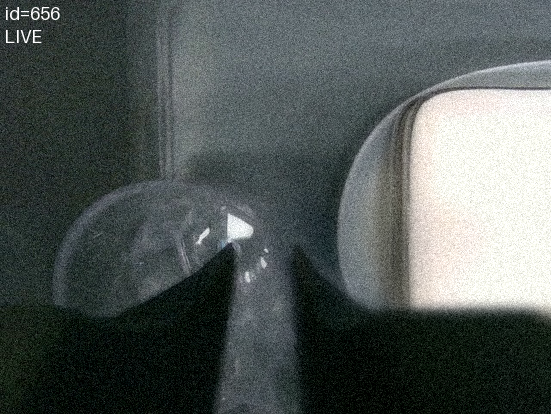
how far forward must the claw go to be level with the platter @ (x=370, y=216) Approximately 0.041 m.
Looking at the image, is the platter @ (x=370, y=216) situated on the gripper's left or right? The answer is right.
